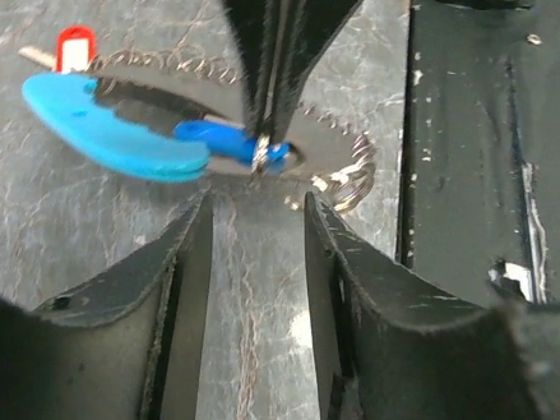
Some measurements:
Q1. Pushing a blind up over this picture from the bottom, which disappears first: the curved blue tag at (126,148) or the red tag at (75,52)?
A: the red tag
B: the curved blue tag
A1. B

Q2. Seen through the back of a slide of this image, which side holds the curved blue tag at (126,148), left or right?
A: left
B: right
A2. B

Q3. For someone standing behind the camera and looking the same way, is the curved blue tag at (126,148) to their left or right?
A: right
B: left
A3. B

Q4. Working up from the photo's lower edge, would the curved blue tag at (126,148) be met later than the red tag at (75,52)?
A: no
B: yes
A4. A

